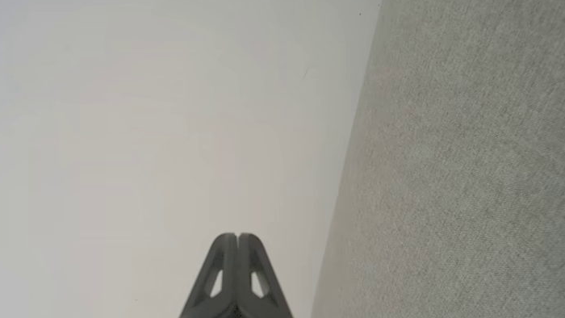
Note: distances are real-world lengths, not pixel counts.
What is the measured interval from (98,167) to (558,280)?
533mm

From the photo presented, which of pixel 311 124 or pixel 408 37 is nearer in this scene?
pixel 408 37

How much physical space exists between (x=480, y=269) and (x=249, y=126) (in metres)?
0.406

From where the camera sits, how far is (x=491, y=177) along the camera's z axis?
0.192m

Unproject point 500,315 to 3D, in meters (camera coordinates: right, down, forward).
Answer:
(0.096, 0.070, 0.185)

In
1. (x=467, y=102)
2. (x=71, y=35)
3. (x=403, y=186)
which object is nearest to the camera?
(x=467, y=102)

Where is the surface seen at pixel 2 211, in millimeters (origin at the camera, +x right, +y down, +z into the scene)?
(-415, 78, 537)

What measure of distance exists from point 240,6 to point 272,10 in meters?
0.042

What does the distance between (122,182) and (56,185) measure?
9.5 centimetres

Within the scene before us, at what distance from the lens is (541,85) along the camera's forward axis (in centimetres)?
16.8

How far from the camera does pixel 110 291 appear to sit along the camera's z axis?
62.0 cm

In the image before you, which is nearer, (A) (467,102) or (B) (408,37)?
(A) (467,102)

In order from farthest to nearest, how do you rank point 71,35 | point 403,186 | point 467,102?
1. point 71,35
2. point 403,186
3. point 467,102

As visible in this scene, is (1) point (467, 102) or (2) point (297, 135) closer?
(1) point (467, 102)

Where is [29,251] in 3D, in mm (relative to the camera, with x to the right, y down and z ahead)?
(-393, 144, 567)

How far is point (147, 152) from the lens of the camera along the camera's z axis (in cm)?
54.9

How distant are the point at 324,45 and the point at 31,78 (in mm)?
393

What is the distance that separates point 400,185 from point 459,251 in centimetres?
7.5

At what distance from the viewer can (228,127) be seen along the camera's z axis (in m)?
0.559

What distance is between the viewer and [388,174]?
30.1 cm

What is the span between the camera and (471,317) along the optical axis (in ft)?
0.661

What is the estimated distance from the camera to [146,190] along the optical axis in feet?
1.863

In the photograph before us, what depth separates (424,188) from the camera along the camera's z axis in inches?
9.83
